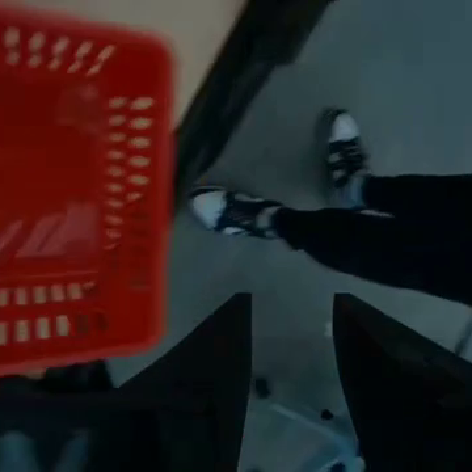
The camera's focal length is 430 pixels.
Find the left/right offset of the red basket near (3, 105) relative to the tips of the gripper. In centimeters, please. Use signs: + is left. +11.0
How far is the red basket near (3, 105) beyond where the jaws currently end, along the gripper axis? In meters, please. 0.075
